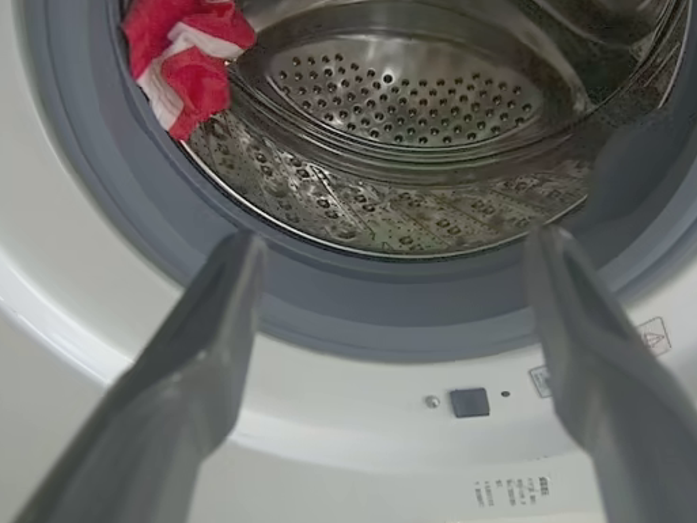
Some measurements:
Operator: Is the clothes at pixel 181,30 in excess of 80cm from the lens? Return JSON.
Robot: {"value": false}
Operator: Of the surface at 613,230 and the surface at 275,112, which has the smaller depth? Return JSON.
Robot: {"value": "surface at 613,230"}
Operator: Estimate how far from the lens the surface at 298,18 is. Use centimeters. Return JSON.
Robot: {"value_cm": 68.6}
Operator: Tell me how far into the scene the surface at 363,105 sits, measured from the camera. Use centimeters. Return JSON.
Robot: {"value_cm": 73.8}
Operator: For the surface at 542,495 and the surface at 364,38, whose distance to the camera is larger? Return JSON.
Robot: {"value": "surface at 364,38"}
Operator: Please give distance of the surface at 298,18 from the clothes at pixel 181,30. Use centimeters. Return JSON.
Robot: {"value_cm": 31.4}
Operator: Tell me how far into the scene the surface at 84,296 sits, measured from the camera. Use centimeters. Return JSON.
Robot: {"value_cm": 41.3}
